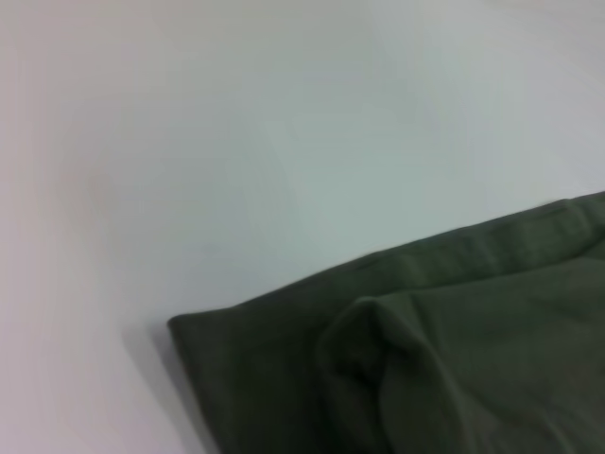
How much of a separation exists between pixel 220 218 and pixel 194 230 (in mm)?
16

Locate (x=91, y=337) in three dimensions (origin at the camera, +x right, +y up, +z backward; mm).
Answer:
(-73, -38, -208)

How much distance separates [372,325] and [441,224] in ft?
0.397

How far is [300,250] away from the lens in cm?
27.9

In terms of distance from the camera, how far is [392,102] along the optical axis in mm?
403

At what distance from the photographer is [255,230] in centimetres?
27.4

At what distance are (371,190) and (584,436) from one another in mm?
162

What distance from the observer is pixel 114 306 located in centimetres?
21.9

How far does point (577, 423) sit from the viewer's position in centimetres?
27.2

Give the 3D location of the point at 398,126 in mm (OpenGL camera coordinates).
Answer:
(69, 70, -387)

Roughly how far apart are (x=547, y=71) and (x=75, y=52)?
0.463 m

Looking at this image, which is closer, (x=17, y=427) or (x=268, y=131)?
(x=17, y=427)

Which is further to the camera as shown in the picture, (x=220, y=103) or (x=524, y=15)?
(x=524, y=15)

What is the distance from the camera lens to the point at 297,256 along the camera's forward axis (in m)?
0.276

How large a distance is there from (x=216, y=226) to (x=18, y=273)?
3.38 inches

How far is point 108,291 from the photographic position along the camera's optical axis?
221mm

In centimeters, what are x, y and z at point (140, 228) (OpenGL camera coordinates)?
(-6.6, 0.1, -24.5)

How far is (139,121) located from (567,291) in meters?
0.248

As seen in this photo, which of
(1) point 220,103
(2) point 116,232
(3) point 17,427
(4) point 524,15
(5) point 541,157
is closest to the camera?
(3) point 17,427

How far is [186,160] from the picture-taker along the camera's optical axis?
0.923 feet

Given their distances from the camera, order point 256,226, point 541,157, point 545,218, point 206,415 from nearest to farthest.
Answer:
point 206,415 → point 256,226 → point 545,218 → point 541,157

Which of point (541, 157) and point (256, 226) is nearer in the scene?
point (256, 226)

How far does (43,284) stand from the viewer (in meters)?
0.212
